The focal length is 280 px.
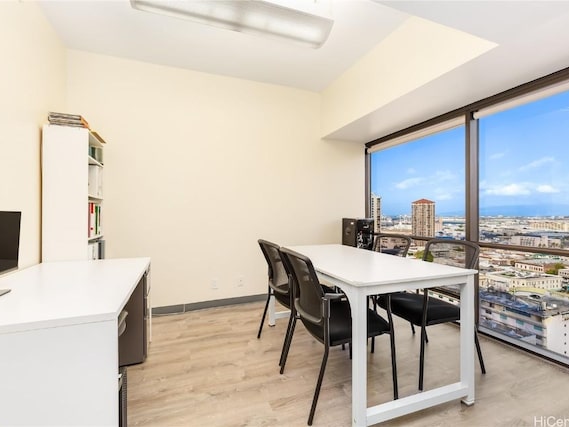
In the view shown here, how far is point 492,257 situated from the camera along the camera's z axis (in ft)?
8.65

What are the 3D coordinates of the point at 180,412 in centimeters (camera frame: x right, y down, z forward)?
(-62, 119, 173)

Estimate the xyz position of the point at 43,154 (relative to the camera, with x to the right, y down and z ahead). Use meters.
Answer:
(-1.95, -0.48, 2.39)

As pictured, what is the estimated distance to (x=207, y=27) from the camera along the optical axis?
2659 millimetres

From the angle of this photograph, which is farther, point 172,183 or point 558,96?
point 172,183

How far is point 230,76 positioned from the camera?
3631mm

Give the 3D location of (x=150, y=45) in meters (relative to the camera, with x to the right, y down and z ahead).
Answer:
(-1.37, -1.73, 2.99)

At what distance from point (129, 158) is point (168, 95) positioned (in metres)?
0.87

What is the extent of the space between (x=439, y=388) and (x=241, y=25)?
9.38ft

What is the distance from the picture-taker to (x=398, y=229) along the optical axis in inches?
153

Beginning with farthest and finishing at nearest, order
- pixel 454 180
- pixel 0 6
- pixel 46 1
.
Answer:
pixel 454 180 > pixel 46 1 > pixel 0 6

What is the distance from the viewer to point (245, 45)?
9.62 feet

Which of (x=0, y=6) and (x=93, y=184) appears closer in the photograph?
(x=0, y=6)

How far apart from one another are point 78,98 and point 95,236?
1.53 m

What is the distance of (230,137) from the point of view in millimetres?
3663

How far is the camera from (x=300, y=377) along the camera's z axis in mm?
2038

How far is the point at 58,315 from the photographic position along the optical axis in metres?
1.06

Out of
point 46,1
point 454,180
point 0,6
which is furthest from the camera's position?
point 454,180

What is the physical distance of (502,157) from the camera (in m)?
2.60

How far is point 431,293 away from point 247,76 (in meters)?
3.42

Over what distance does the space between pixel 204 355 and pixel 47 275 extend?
1.27m

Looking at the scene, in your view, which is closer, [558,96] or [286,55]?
[558,96]

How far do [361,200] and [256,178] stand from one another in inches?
67.6
